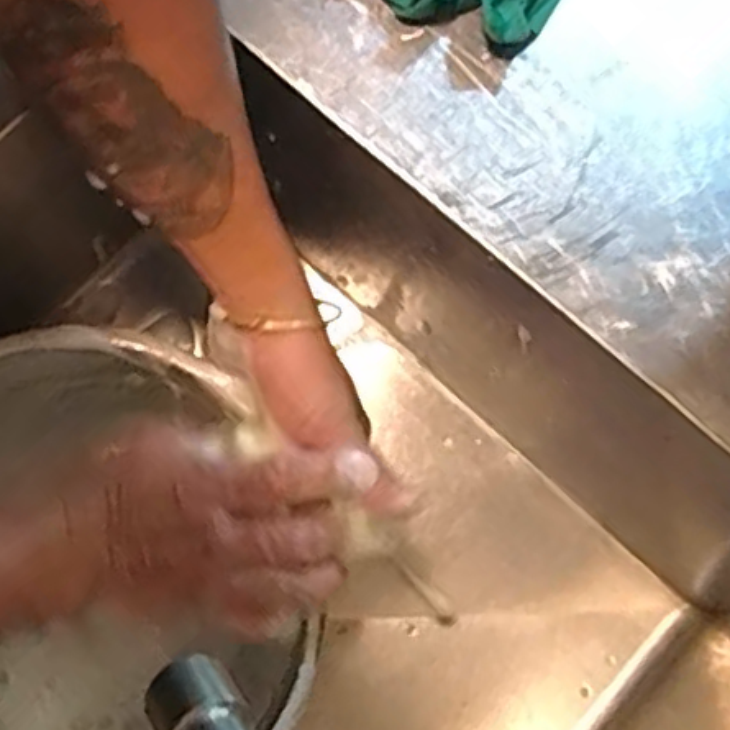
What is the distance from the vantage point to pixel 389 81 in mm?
440

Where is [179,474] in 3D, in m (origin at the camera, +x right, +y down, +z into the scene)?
(-0.096, 0.056, 0.466)

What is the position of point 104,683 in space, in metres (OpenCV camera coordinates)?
(-0.161, 0.195, 0.561)

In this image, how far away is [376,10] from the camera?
0.443 m

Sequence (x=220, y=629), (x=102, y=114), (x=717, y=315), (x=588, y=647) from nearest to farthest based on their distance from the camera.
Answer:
(x=102, y=114) < (x=717, y=315) < (x=220, y=629) < (x=588, y=647)

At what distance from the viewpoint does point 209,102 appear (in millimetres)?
389

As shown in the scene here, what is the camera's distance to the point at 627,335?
419 millimetres

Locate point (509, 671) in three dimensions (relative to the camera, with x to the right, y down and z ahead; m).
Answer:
(0.087, 0.190, 0.604)

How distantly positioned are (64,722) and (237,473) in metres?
0.217

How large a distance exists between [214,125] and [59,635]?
1.142 ft

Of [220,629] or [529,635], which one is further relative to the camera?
[529,635]

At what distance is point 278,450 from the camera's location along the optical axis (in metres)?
0.462

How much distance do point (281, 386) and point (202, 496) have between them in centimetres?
6.7

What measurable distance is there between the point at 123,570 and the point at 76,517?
3.7 centimetres

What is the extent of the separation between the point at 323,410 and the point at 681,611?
289 mm

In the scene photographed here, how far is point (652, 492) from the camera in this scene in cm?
51.5

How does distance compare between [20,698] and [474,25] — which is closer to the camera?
[474,25]

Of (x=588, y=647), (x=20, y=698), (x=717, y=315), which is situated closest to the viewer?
(x=717, y=315)

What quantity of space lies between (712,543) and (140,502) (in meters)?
0.292

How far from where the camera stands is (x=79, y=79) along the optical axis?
0.359 m

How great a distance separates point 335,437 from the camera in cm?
45.1

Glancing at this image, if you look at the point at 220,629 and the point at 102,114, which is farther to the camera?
the point at 220,629

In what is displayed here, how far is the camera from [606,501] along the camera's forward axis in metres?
0.573
